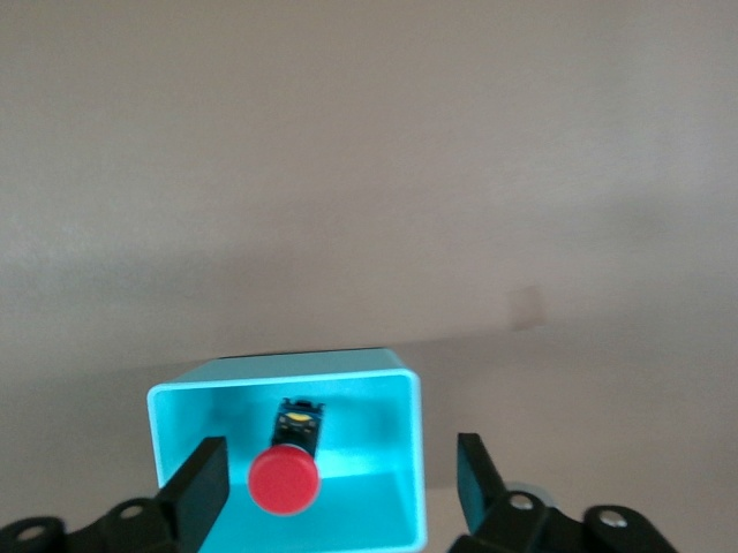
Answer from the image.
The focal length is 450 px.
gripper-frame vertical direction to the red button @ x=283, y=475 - You'd move down.
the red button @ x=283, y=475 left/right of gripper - Left.
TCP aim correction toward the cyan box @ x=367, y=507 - 1 centimetre to the right and 9 centimetres down.
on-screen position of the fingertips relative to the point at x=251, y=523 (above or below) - Above.
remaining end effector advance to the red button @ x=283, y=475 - 6 centimetres.
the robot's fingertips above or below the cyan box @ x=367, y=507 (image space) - Above.
